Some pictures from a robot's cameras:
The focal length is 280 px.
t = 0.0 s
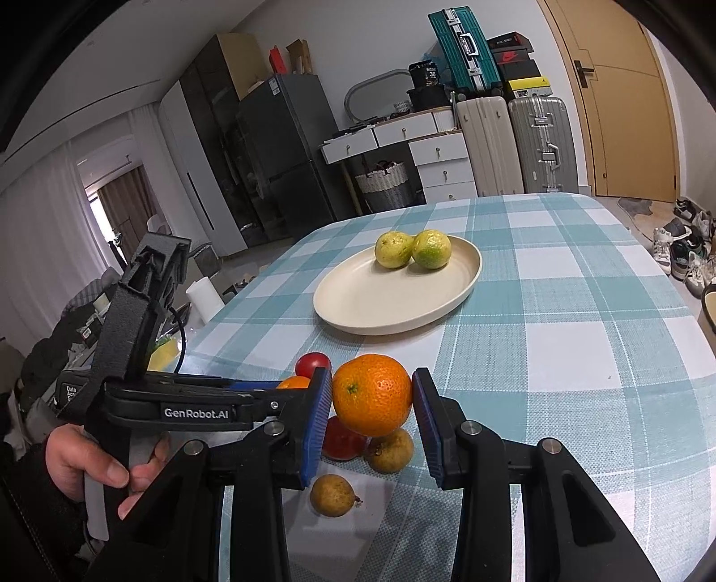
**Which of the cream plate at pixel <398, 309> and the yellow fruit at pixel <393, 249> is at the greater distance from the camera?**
The yellow fruit, by depth.

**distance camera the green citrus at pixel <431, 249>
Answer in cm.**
Estimated at 30.2 centimeters.

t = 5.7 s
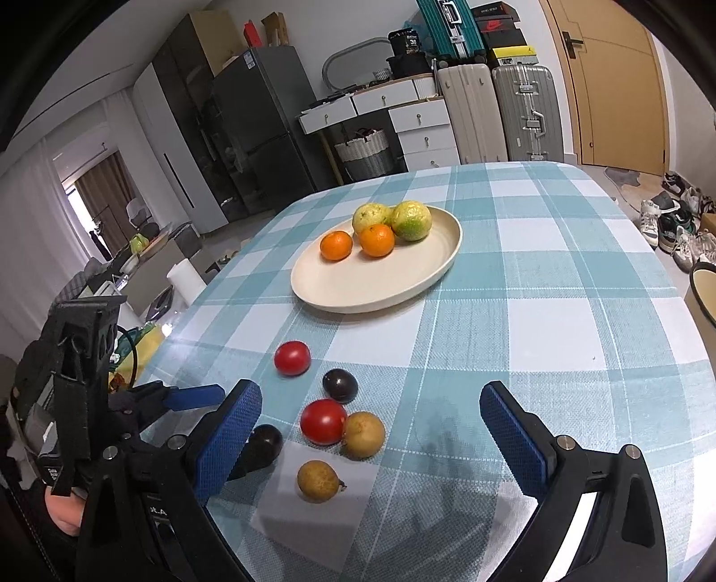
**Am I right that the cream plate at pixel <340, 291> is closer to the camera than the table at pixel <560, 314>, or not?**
Nope.

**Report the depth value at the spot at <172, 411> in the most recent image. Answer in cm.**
Somewhere near 24.3 centimeters.

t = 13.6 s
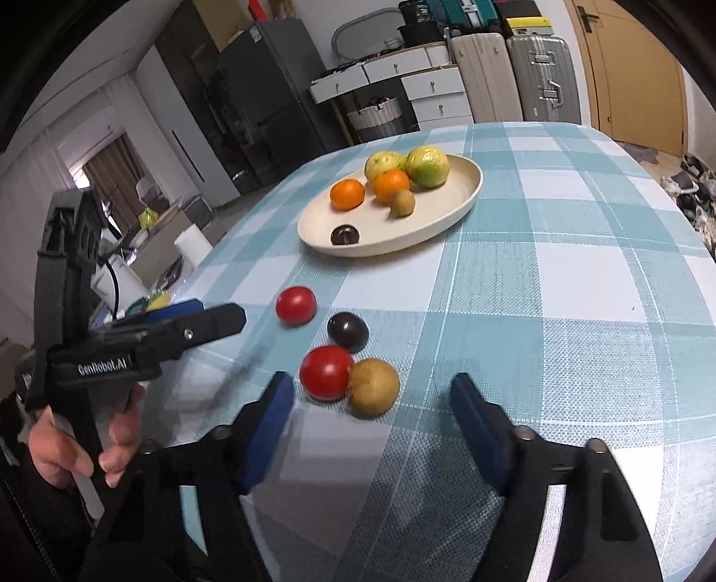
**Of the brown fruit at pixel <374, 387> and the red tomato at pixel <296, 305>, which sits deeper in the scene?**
I think the red tomato.

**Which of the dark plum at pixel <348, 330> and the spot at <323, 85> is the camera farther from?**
Farther: the spot at <323, 85>

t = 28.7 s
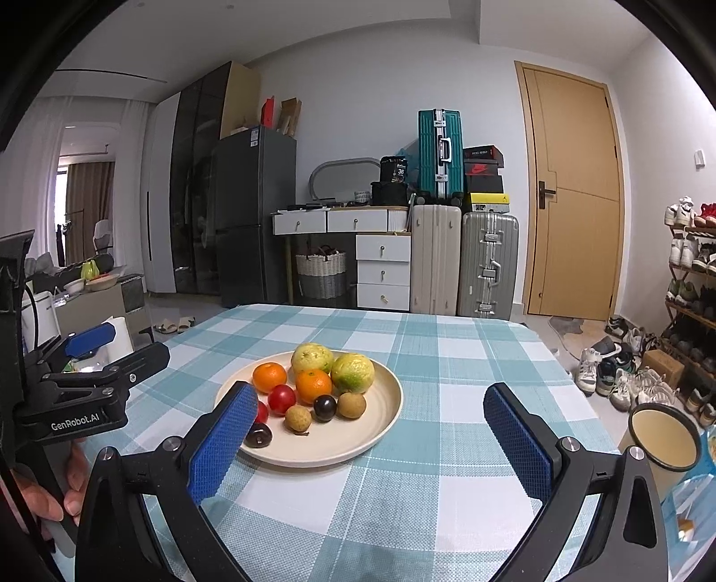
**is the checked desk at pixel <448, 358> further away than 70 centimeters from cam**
Nope.

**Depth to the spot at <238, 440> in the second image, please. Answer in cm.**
Its depth is about 8.5 centimeters.

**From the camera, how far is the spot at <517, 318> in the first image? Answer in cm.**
Estimated at 22.4 centimeters.

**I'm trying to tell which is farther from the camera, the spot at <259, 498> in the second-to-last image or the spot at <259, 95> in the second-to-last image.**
The spot at <259, 95> in the second-to-last image is deeper.

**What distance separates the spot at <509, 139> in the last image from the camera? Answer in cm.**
Roughly 162.3 centimeters.

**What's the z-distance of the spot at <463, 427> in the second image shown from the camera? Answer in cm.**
The camera is 15.3 centimeters from the spot at <463, 427> in the second image shown.

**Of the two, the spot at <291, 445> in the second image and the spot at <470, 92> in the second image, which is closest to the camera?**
The spot at <291, 445> in the second image, it seems.

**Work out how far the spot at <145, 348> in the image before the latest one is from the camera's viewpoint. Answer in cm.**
Roughly 8.6 centimeters.

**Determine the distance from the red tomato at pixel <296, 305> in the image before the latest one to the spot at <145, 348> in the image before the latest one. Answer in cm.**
Roughly 11.8 centimeters.

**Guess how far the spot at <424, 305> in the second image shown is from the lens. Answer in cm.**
About 24.4 centimeters.

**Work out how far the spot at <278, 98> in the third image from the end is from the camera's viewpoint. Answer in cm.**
Maybe 142.1 centimeters.

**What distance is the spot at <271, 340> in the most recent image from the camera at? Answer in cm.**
45.9 centimeters or so.

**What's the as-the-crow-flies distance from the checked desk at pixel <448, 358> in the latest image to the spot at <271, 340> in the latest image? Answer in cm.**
roughly 29.7 centimeters

